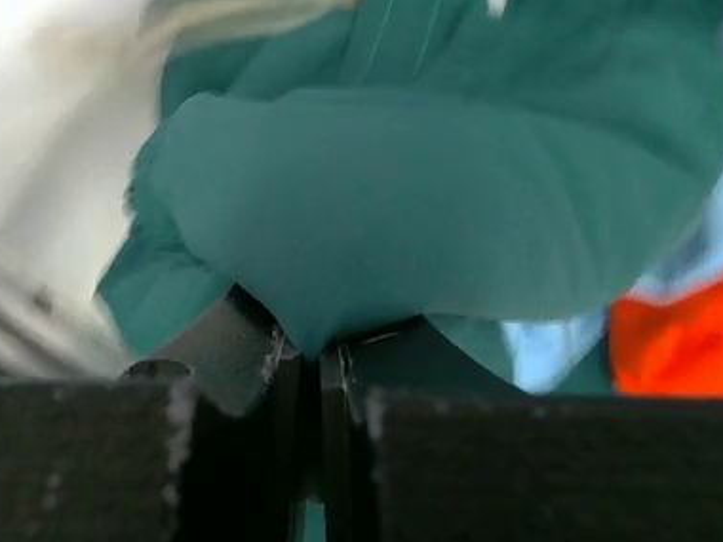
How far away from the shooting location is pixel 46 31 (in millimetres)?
384

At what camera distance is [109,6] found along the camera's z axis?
1.279 ft

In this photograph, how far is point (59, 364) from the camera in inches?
13.04

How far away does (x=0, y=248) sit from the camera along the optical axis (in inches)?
13.66

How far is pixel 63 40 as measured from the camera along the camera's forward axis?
382 millimetres

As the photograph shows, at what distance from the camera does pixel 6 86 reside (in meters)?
0.373

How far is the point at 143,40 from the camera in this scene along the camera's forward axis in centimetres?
38.0

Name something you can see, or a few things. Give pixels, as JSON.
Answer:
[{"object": "teal fabric", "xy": [459, 172]}]
